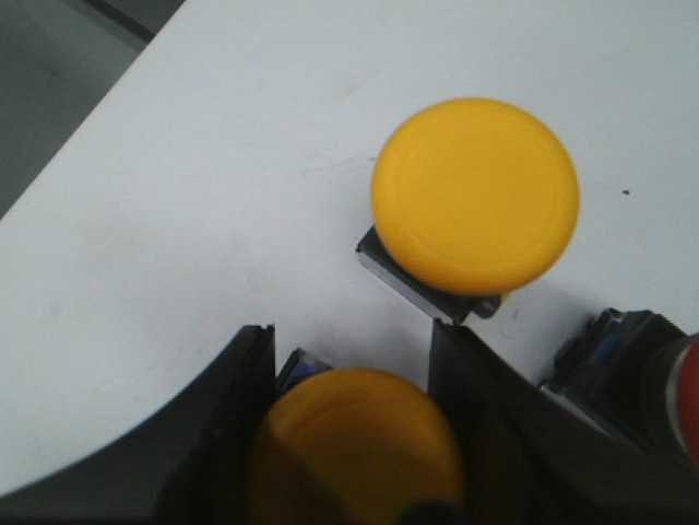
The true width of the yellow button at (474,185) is 37mm.
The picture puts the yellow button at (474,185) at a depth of 96mm.
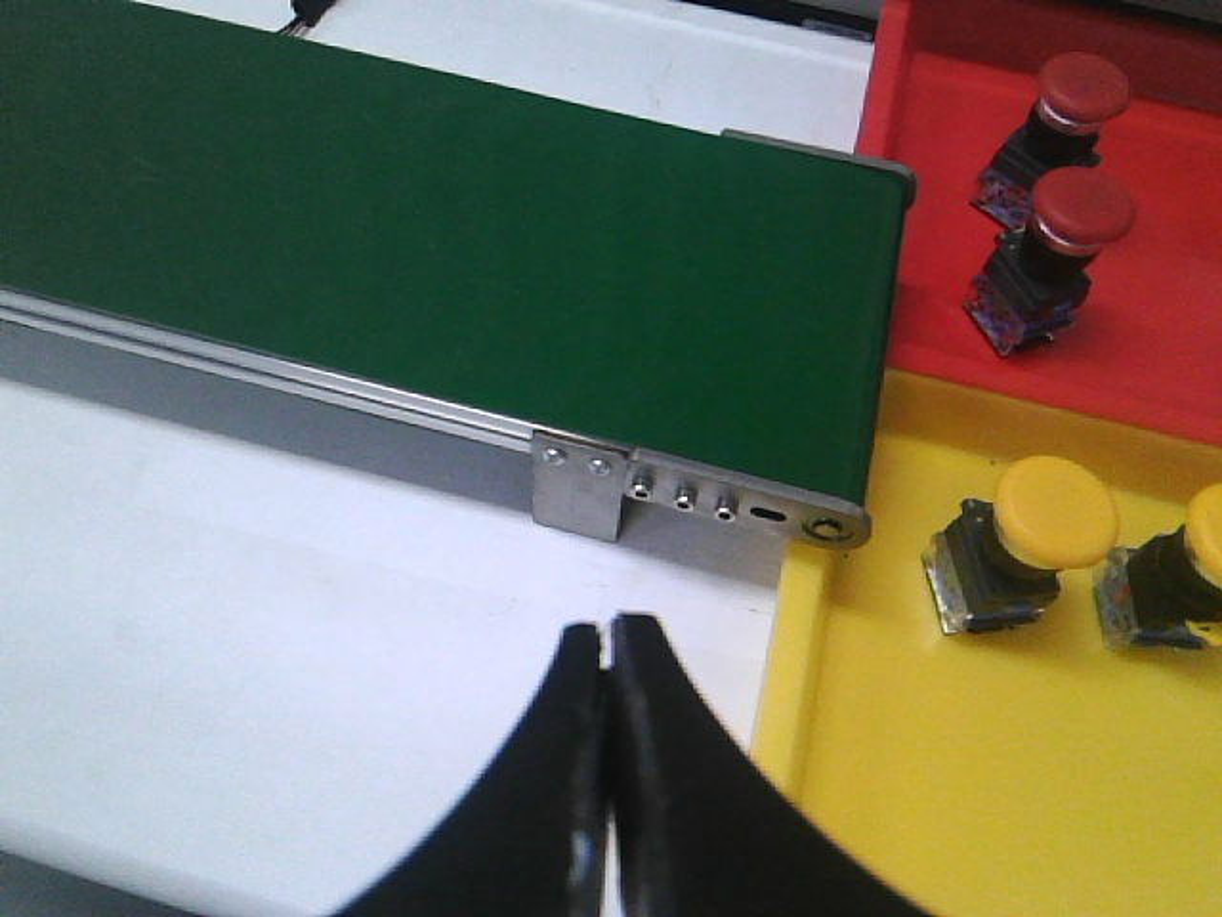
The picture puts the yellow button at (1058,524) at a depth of 286mm.
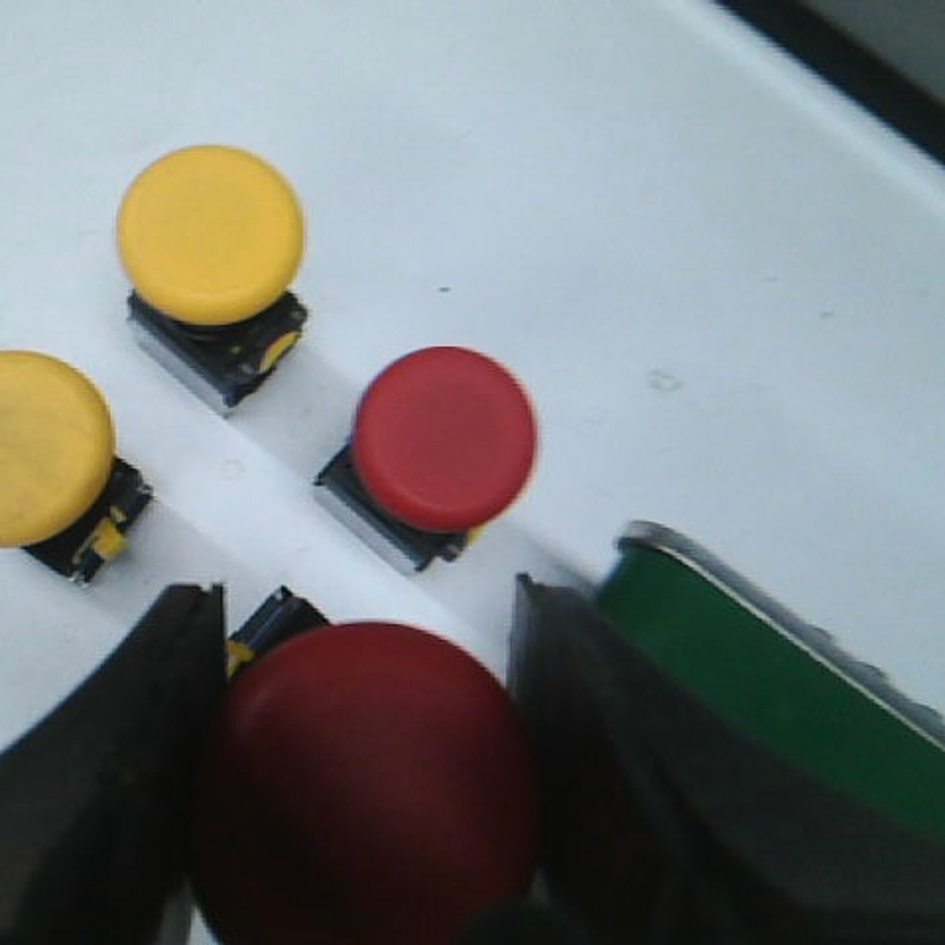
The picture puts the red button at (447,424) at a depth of 193mm.
